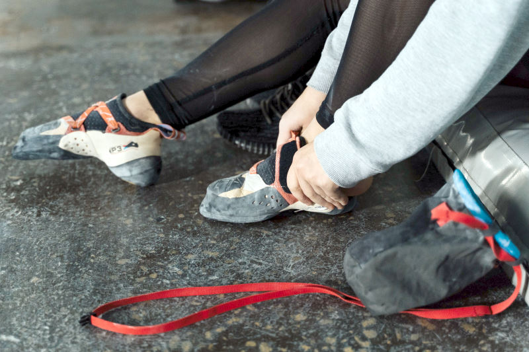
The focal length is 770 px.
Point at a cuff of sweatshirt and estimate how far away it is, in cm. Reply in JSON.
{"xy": [340, 158], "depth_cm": 99.8}
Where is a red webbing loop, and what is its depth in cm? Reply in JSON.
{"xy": [301, 288], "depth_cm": 104.8}
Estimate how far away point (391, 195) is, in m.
1.256
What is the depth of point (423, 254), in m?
0.959
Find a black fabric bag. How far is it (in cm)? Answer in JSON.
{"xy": [422, 253], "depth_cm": 95.9}
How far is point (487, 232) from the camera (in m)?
0.944
